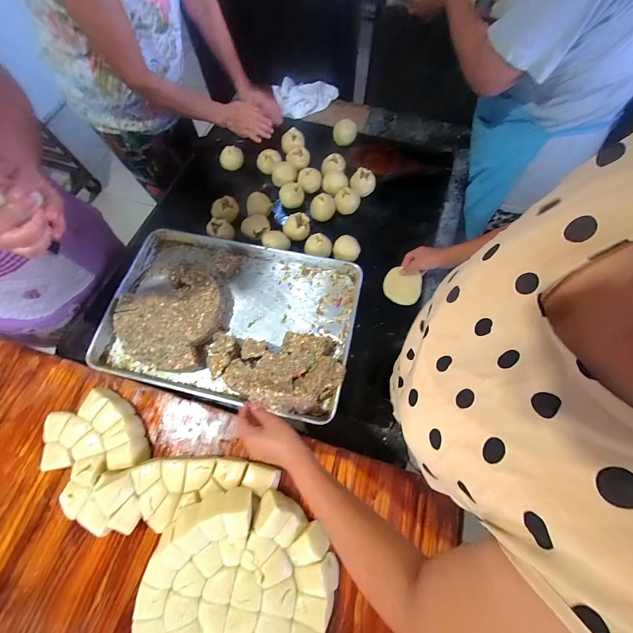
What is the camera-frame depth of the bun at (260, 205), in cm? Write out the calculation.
Edges: (245, 204), (272, 204)
Actual span parallel to the image plane ≈ 8.0 cm
Span in pixels = 272 - 245 = 27 px
Focal length ≈ 270 px
Depth = focal length * actual span / span in pixels = 270 * 8.0 / 27 = 80.0 cm
